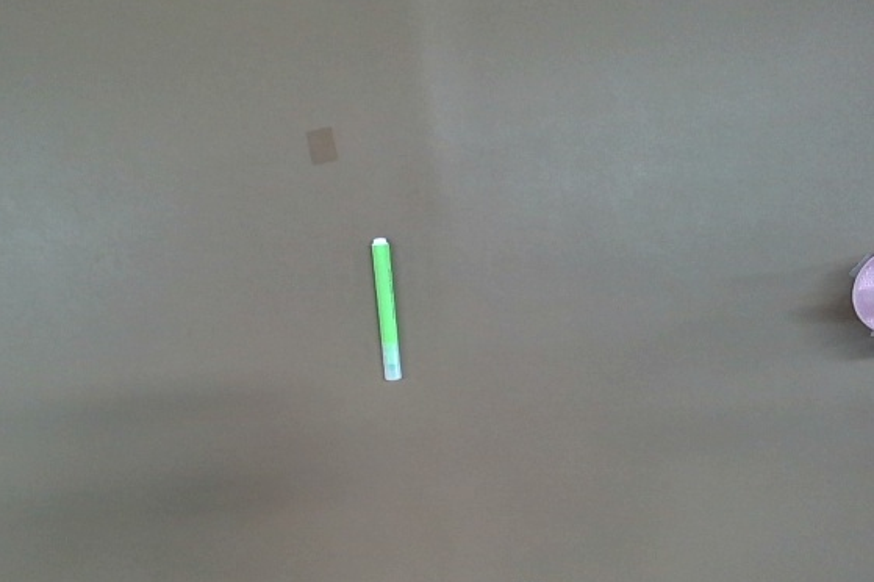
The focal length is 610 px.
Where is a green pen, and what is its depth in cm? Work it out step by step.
Position in the image: (382, 251)
Endpoints: (379, 238), (394, 381)
Apparent span = √((394 - 379)² + (381 - 238)²) = 144 px
Real span ≈ 13.5 cm
Depth = focal length · real span / apparent span = 610 · 13.5 / 144 = 57.2 cm
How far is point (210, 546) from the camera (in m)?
0.614
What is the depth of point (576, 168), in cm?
54.8
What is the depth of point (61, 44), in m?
0.532
